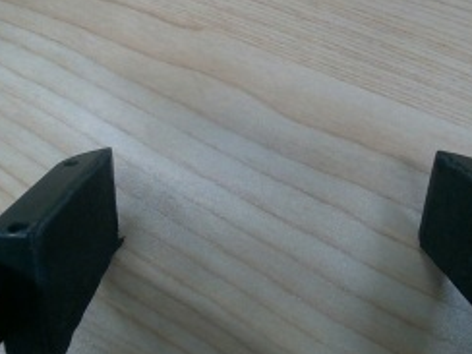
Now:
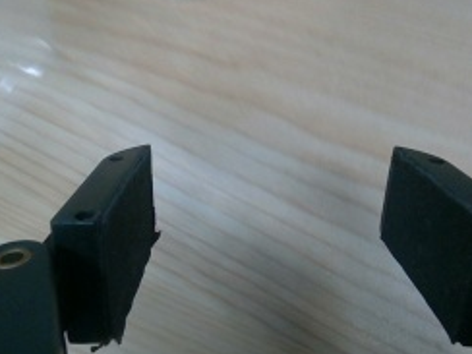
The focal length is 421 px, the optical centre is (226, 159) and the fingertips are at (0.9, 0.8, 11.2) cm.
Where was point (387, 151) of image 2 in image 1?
[379, 139]
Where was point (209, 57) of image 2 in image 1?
[164, 16]
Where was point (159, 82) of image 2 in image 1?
[98, 45]
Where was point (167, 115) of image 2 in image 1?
[103, 86]
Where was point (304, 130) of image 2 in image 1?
[275, 109]
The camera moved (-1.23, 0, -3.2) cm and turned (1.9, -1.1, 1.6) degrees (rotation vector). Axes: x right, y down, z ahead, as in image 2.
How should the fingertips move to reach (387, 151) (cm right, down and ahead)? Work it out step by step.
In image 1: (379, 139)
Lens distortion: small
Corrected for the turn = (379, 139) rotated by (-1.9, 1.1, -1.6) degrees = (388, 148)
Parallax in y = 148 - 151 = -3 px, too small to triangulate
Estimated depth ≈ 14.7 cm
Right of the camera = (x - centre x) * depth / focal length = (387 - 226) * 14.7 / 421 = 5.6 cm
Down from the camera = (y - centre y) * depth / focal length = (151 - 159) * 14.7 / 421 = -0.3 cm
Offset = (right, down, depth) - fingertips = (5.6, -0.3, 14.7) - (0.9, 0.8, 11.2) = (4.7, -1.1, 3.5) cm
If I closed now, would that point be between the fingertips? no
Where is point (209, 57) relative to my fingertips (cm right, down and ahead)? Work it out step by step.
In image 1: (164, 16)
Lens distortion: small
Corrected for the turn = (164, 16) rotated by (-1.9, 1.1, -1.6) degrees = (169, 33)
Parallax in x = 169 - 209 = -40 px
Pixels from centre = 169 - 226 = -57 px
Depth = (focal length * move right - pixels from centre * move ahead) / parallax = (421 * (-1.23) - (-57) * (-3.2)) / (-40) = (-517.83 - 182.4) / (-40) = -700.23 / (-40) = 17.5 cm
Right of the camera = (x - centre x) * depth / focal length = (209 - 226) * 17.5 / 421 = -0.7 cm
Down from the camera = (y - centre y) * depth / focal length = (57 - 159) * 17.5 / 421 = -4.2 cm
Offset = (right, down, depth) - fingertips = (-0.7, -4.2, 17.5) - (0.9, 0.8, 11.2) = (-1.6, -5.0, 6.3) cm
If I closed now, would that point be between the fingertips? no
